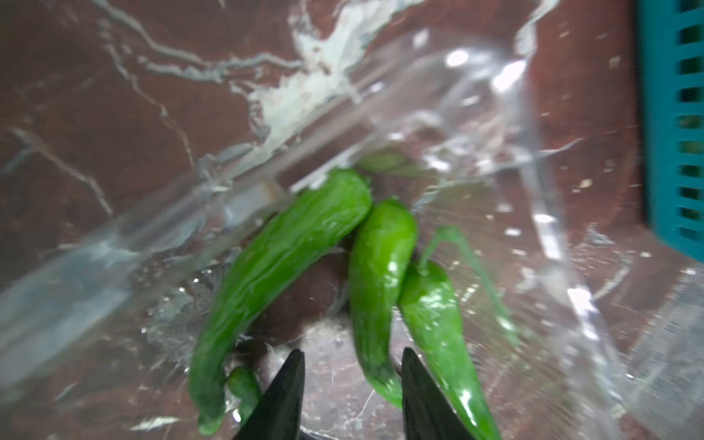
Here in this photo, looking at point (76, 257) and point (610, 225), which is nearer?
point (76, 257)

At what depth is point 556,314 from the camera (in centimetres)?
14.0

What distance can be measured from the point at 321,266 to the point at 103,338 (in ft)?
0.255

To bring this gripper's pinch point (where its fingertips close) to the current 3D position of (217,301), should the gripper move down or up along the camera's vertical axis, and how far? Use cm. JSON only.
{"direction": "up", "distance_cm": 2.5}

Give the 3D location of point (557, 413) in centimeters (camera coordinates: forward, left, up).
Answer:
(16.4, -13.8, -12.1)

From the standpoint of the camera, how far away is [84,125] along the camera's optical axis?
7.1cm

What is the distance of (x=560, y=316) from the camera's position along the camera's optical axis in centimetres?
14.1

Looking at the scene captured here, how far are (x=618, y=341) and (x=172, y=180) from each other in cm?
26.3

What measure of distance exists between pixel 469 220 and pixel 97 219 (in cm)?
13.6

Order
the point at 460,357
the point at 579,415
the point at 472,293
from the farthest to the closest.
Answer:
1. the point at 579,415
2. the point at 472,293
3. the point at 460,357

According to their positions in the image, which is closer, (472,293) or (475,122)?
(475,122)

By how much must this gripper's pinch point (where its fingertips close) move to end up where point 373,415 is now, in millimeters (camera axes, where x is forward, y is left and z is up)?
(28, -11, -42)

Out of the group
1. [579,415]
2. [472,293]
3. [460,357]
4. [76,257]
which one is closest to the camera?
[76,257]

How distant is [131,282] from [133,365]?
0.101 feet

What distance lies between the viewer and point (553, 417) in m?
0.164

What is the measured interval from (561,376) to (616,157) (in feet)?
0.415

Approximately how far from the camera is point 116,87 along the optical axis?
71 millimetres

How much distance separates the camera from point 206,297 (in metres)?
0.090

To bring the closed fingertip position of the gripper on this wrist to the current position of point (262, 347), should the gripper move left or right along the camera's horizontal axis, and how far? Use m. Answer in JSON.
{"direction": "left", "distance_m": 0.036}

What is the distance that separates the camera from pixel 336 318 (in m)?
0.105

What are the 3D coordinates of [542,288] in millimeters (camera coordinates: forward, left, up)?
(132, -103, -34)

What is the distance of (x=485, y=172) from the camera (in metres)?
0.107

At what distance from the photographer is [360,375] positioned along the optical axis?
0.380 ft

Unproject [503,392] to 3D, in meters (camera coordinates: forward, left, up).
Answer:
(0.145, -0.090, -0.095)

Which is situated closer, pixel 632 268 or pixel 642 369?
pixel 632 268

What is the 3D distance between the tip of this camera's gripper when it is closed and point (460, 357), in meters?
0.044

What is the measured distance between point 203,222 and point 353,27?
0.260 feet
